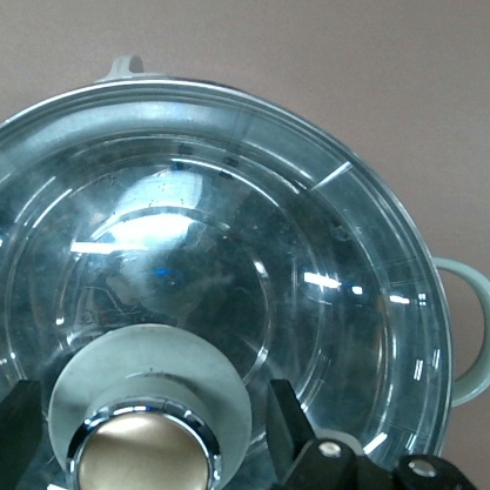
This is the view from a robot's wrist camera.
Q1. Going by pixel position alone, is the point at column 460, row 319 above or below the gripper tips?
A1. above

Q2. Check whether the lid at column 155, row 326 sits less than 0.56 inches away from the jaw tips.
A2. no

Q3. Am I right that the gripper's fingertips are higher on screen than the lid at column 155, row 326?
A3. no

